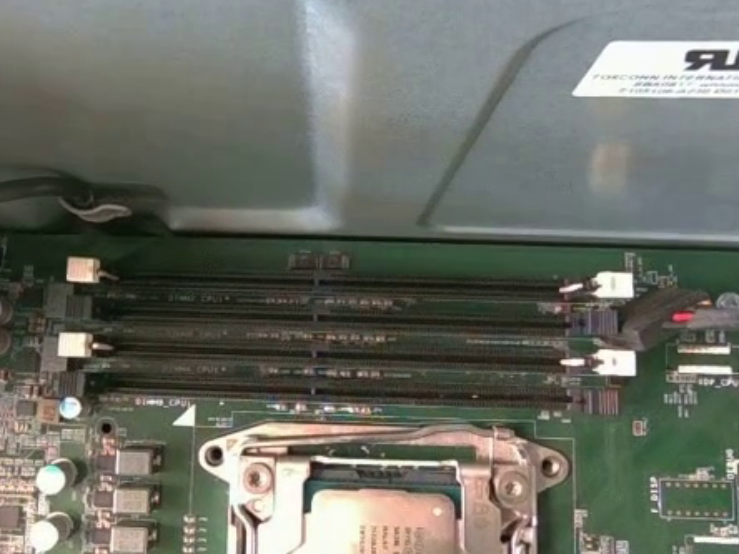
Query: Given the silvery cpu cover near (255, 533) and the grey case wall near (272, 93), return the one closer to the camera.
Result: the grey case wall
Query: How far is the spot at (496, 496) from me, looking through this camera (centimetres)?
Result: 18 centimetres
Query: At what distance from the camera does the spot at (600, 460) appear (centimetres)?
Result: 19 centimetres
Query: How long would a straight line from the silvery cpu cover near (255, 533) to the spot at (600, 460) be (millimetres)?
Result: 98 millimetres
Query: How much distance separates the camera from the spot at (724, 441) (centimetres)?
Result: 19 centimetres
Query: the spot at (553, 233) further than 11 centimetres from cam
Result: yes
